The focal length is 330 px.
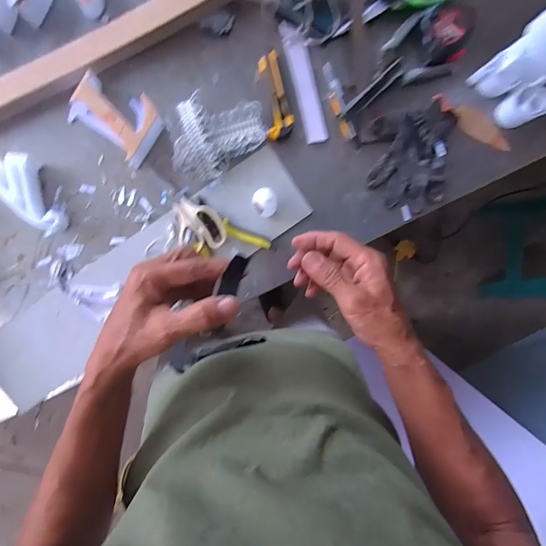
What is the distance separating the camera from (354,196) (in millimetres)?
594

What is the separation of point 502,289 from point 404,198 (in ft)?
3.515

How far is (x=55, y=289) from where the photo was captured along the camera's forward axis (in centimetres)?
53.9

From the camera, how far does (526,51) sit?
537mm

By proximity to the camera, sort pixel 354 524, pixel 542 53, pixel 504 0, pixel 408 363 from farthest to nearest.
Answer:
pixel 504 0
pixel 542 53
pixel 408 363
pixel 354 524

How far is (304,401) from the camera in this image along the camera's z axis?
0.309 metres

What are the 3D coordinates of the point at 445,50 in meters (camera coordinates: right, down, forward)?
(0.286, -0.368, 0.585)

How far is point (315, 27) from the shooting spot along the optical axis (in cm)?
57.1

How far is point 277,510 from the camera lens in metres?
0.219

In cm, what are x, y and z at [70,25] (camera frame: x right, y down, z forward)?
(-33.2, -40.3, 55.0)

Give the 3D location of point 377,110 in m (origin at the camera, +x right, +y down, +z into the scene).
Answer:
(0.179, -0.279, 0.598)

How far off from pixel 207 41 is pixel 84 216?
14.18 inches

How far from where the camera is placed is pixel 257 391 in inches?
12.18

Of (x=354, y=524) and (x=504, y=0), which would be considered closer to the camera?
(x=354, y=524)

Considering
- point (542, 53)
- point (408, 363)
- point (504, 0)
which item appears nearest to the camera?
point (408, 363)

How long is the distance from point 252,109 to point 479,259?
121.8 cm

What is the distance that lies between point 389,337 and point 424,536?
0.153 meters

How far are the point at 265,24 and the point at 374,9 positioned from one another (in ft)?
0.611

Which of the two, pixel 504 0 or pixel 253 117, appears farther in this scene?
pixel 504 0

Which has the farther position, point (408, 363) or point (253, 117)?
point (253, 117)

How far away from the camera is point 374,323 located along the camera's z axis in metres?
0.316

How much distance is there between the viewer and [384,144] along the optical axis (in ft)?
1.976

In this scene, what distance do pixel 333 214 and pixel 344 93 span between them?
0.204m
